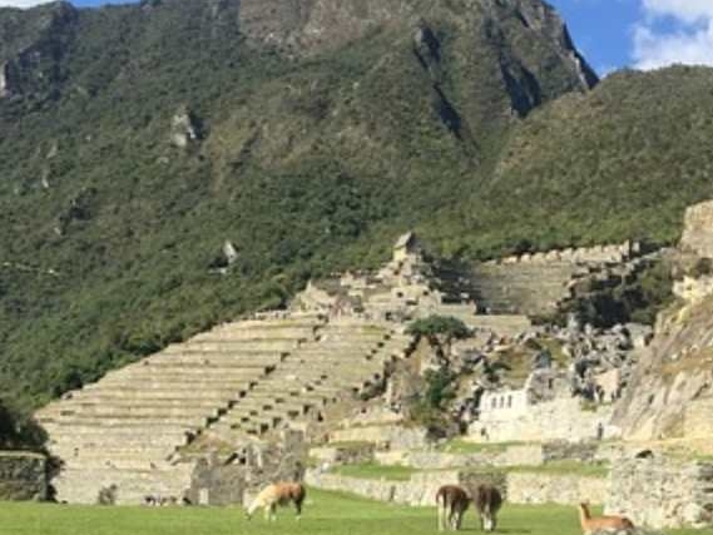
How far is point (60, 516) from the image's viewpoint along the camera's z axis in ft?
71.8

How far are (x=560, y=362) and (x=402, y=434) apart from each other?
19136 mm

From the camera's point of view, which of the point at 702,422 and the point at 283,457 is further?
the point at 283,457

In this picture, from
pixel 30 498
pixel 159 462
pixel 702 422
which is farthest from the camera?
pixel 159 462

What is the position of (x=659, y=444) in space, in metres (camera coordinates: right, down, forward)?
(7.13, 4.16, 30.89)

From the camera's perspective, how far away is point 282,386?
250 feet

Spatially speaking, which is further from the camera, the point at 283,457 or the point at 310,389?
the point at 310,389

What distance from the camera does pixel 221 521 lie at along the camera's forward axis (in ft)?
72.0

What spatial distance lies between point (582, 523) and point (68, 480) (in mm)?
40699

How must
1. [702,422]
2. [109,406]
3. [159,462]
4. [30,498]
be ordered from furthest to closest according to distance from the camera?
[109,406] > [159,462] > [702,422] > [30,498]

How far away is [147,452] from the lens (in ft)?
212

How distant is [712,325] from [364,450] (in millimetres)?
15110

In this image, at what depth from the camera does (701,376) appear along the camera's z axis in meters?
39.7

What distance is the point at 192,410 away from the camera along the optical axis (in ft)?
232

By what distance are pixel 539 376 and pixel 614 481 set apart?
114ft

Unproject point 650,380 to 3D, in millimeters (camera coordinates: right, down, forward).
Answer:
(10138, 3880, 45304)

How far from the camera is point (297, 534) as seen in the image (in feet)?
58.9

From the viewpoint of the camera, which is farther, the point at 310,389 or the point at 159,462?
the point at 310,389

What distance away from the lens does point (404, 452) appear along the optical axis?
48738 millimetres

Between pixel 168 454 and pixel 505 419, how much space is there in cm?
1755

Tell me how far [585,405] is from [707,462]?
30155mm

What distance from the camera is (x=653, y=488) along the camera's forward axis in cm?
2264

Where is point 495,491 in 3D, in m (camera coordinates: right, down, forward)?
(2.12, 3.43, 20.14)
